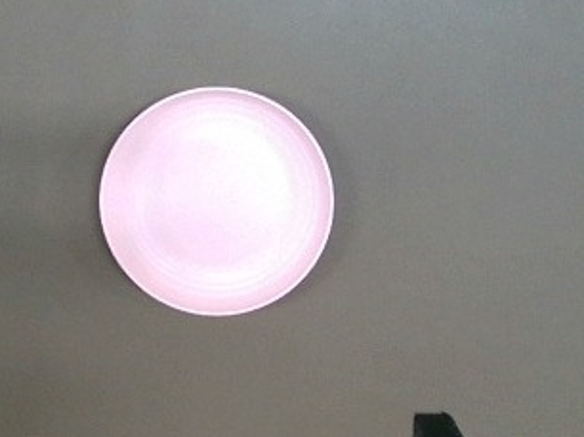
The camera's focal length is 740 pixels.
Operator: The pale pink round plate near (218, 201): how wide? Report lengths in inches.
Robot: It's about 7.9in across.
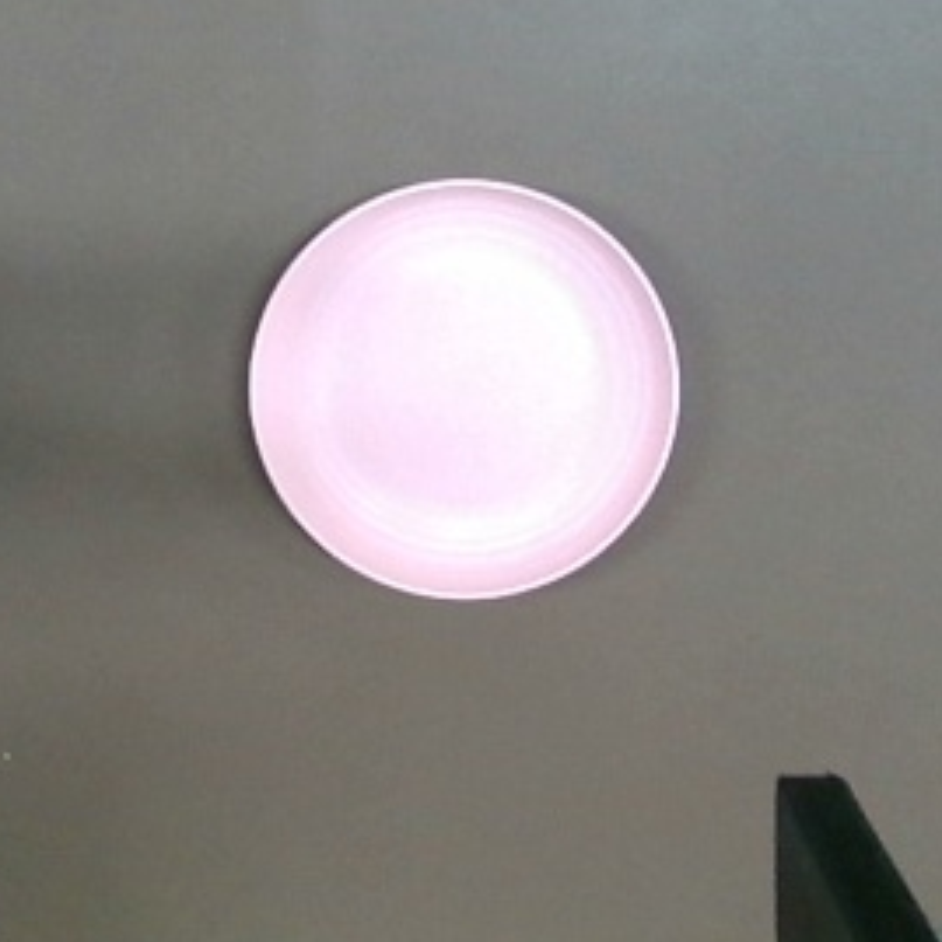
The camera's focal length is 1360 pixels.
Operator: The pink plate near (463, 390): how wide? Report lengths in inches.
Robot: It's about 7.8in across.
